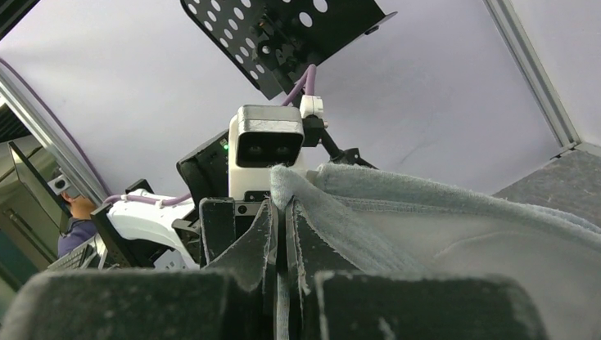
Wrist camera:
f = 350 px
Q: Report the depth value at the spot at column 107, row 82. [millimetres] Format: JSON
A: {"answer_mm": 808}
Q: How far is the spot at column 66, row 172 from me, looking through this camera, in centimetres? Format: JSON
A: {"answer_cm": 85.5}
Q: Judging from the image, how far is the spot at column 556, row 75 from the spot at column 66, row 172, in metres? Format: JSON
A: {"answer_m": 1.115}
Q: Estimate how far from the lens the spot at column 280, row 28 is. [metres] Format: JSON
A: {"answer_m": 0.529}
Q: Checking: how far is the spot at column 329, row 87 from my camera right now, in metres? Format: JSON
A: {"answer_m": 0.795}
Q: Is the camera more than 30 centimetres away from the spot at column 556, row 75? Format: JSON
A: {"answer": true}
